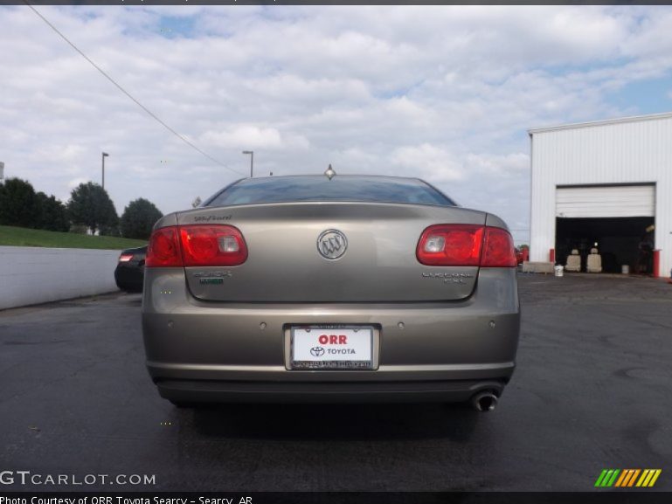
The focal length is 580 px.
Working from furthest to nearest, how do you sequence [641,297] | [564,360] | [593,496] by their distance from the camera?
[641,297] → [564,360] → [593,496]

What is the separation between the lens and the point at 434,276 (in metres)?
2.64

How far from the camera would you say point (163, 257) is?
2.74m

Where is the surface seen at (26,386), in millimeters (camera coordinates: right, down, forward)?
(-2257, 982, 4200)

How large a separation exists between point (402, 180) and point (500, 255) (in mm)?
1456

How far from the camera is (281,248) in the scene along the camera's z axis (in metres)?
2.63

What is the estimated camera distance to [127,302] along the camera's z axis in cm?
1085

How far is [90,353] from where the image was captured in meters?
5.51

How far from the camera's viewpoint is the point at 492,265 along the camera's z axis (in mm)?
2716

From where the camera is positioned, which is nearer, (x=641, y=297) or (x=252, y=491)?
(x=252, y=491)

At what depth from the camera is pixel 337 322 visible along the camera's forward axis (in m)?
2.56

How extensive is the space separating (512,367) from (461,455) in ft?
1.83

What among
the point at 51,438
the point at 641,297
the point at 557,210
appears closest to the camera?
the point at 51,438

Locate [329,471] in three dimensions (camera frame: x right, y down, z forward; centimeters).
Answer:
(-3, 102, 268)

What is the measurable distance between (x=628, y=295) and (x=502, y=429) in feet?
44.1

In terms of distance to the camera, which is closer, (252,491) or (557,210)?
(252,491)

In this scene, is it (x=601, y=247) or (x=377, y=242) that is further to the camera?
(x=601, y=247)

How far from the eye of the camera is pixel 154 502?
2.34m

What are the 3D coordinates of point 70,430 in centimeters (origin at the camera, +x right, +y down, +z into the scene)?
(-148, 100, 322)

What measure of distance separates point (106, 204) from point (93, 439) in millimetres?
68613

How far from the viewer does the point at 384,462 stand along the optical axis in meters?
2.79

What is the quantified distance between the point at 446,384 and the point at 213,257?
1206mm

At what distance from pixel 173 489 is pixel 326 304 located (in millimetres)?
1021
